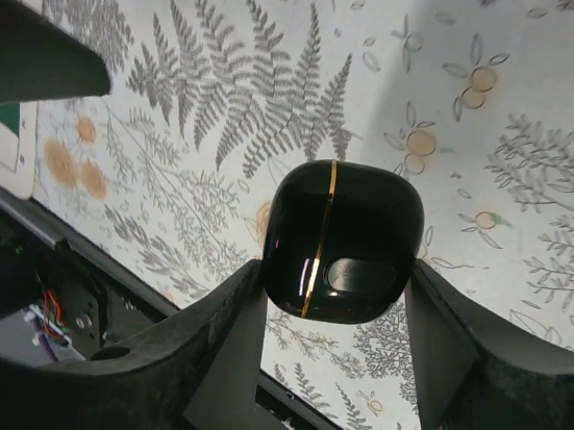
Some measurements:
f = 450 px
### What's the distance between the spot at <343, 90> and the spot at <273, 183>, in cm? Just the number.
6.9

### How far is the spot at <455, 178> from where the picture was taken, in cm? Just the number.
18.6

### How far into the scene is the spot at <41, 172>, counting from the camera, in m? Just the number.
0.394

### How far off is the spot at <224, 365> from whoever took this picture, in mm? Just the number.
90

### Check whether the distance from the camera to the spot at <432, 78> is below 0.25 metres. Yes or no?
yes

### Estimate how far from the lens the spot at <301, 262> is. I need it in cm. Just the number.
12.8

